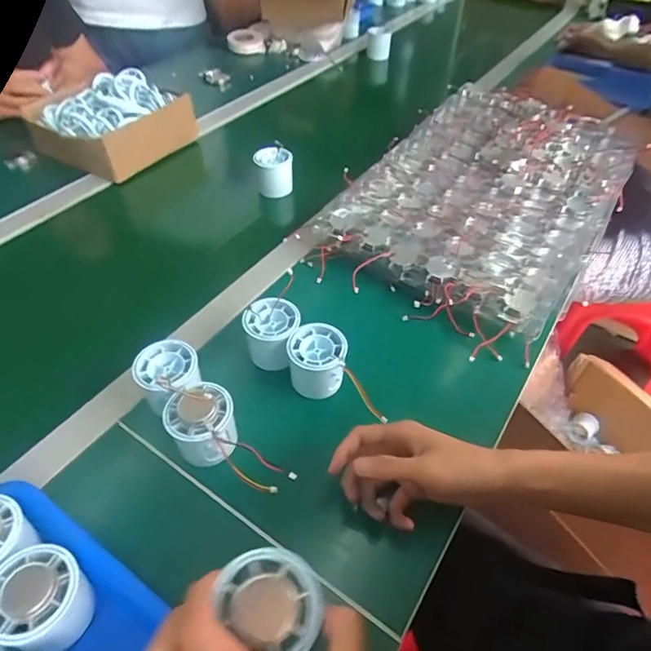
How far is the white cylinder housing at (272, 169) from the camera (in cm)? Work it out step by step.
Edges: (272, 146), (272, 199)
True span ≈ 7.9 cm
Span in pixels = 199 − 146 = 53 px
Focal length ≈ 470 px
Depth = focal length × true span / span in pixels = 470 × 7.9 / 53 = 70.1 cm
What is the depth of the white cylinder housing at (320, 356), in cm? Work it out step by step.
Edges: (317, 322), (317, 400)
True span ≈ 7.5 cm
Span in pixels = 400 − 322 = 78 px
Depth = focal length × true span / span in pixels = 470 × 7.5 / 78 = 45.2 cm
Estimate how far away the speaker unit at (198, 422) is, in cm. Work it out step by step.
Edges: (201, 382), (201, 467)
True span ≈ 7.4 cm
Span in pixels = 467 − 382 = 85 px
Depth = focal length × true span / span in pixels = 470 × 7.4 / 85 = 40.9 cm
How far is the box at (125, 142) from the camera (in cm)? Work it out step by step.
Edges: (33, 144), (198, 132)
True span ≈ 26.8 cm
Span in pixels = √((198 − 33)² + (144 − 132)²) = 165 px
Depth = focal length × true span / span in pixels = 470 × 26.8 / 165 = 76.3 cm
